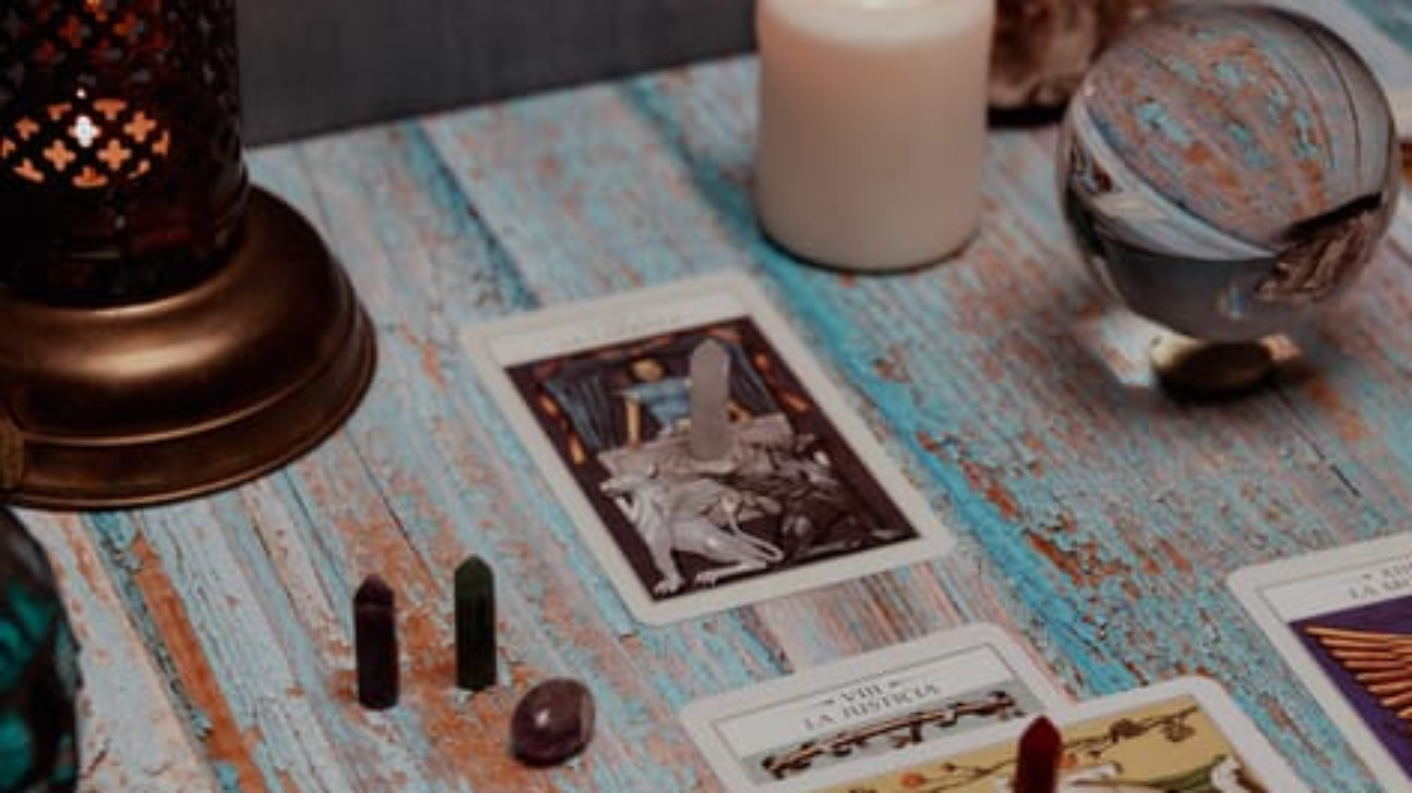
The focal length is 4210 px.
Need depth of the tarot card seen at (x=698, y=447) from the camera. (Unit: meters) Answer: 1.01
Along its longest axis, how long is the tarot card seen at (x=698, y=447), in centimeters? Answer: 12
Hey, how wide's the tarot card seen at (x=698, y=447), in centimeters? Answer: 8
